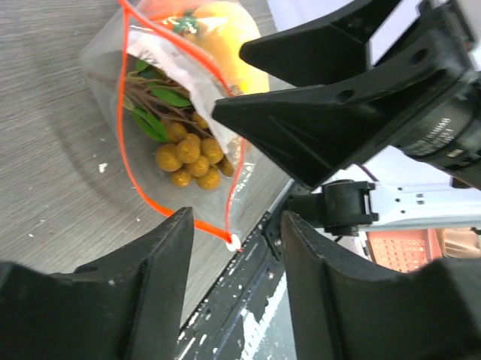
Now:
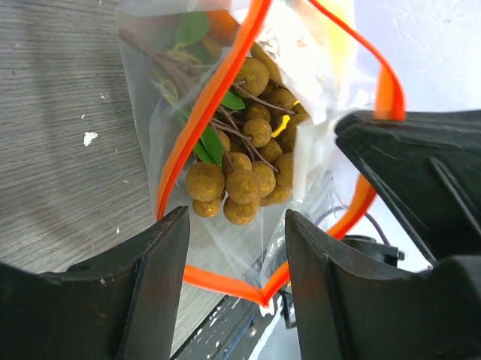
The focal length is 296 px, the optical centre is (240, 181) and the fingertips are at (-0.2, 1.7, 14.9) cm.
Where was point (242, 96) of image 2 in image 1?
[185, 97]
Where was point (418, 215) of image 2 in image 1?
[284, 151]
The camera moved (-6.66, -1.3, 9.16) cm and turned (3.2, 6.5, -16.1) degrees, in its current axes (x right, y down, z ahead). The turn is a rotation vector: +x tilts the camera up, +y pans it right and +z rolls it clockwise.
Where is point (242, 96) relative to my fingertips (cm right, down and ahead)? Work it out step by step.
Match in image 1: (185, 97)
Lens distortion: small
Without the rotation = (185, 97) rotated by (-3.2, -6.5, 16.1) degrees = (175, 96)
Shift in x = 175 − 242 = -67 px
Pixels from centre = 175 − 240 = -65 px
Depth = (focal length × move right − pixels from centre × move ahead) ÷ shift = (296 × (-6.66) − (-65) × 9.16) ÷ (-67) = (-1971.36 − (-595.4)) ÷ (-67) = -1375.96 ÷ (-67) = 20.5 cm
Right of the camera = (x − centre x) × depth ÷ focal length = (242 − 240) × 20.5 ÷ 296 = 0.1 cm
Down from the camera = (y − centre y) × depth ÷ focal length = (96 − 181) × 20.5 ÷ 296 = -5.9 cm
From the fingertips = (right, down, depth) − fingertips = (0.1, -5.9, 20.5) − (-0.2, 1.7, 14.9) = (0.3, -7.6, 5.6) cm
Would the fingertips close on that exact spot? no
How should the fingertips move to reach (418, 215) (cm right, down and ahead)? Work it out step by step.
Match in image 1: (284, 151)
Lens distortion: small
Without the rotation = (284, 151) rotated by (-3.2, -6.5, 16.1) degrees = (255, 176)
Shift in x = 255 − 418 = -163 px
Pixels from centre = 255 − 240 = 15 px
Depth = (focal length × move right − pixels from centre × move ahead) ÷ shift = (296 × (-6.66) − 15 × 9.16) ÷ (-163) = (-1971.36 − 137.4) ÷ (-163) = -2108.76 ÷ (-163) = 12.9 cm
Right of the camera = (x − centre x) × depth ÷ focal length = (418 − 240) × 12.9 ÷ 296 = 7.8 cm
Down from the camera = (y − centre y) × depth ÷ focal length = (215 − 181) × 12.9 ÷ 296 = 1.5 cm
From the fingertips = (right, down, depth) − fingertips = (7.8, 1.5, 12.9) − (-0.2, 1.7, 14.9) = (8.0, -0.2, -2.0) cm
Would the fingertips close on that exact spot? no
